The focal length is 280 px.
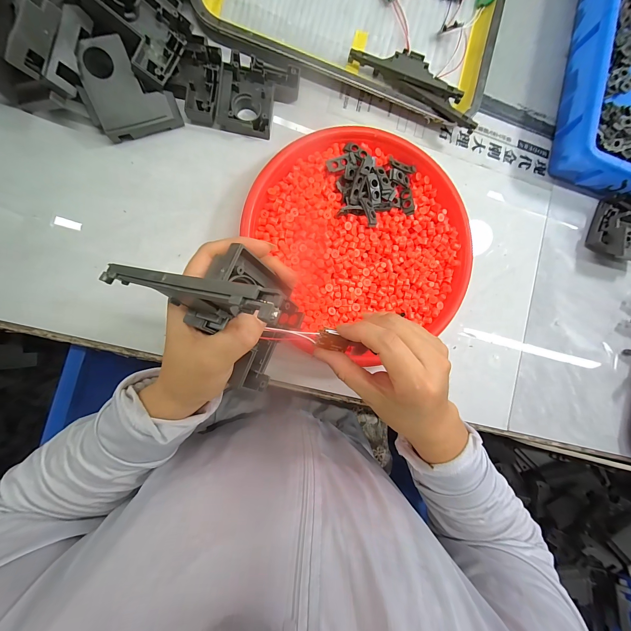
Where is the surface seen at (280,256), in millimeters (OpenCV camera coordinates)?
(-37, -62, 297)

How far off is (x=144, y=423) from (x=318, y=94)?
385 mm

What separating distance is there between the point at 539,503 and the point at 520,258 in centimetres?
54.7

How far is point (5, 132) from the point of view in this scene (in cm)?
27.7

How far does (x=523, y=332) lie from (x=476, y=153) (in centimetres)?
24.2

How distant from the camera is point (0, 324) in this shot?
28.1cm

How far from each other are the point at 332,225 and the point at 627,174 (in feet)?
1.219

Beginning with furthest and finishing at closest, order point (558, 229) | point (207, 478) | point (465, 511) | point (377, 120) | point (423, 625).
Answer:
point (558, 229) > point (377, 120) > point (465, 511) > point (207, 478) > point (423, 625)

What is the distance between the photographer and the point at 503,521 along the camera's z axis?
0.857 ft

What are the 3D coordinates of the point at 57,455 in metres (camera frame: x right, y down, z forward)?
(-0.204, 0.111, 0.223)

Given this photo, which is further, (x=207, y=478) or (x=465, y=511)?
(x=465, y=511)

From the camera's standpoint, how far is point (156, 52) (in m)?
0.282

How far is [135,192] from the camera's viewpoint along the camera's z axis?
0.984ft

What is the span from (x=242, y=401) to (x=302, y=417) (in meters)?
0.122

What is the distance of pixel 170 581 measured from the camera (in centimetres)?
14.3

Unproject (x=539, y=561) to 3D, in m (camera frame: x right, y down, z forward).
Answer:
(0.200, 0.220, 0.252)

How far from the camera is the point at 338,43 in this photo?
1.101 feet

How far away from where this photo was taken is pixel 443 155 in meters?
0.361

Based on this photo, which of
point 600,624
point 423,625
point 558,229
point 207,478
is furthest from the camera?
point 600,624

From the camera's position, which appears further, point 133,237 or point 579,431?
point 579,431

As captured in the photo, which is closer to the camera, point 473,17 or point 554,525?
point 473,17

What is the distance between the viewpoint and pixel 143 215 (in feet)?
0.984

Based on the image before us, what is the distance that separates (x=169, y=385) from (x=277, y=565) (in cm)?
12.6
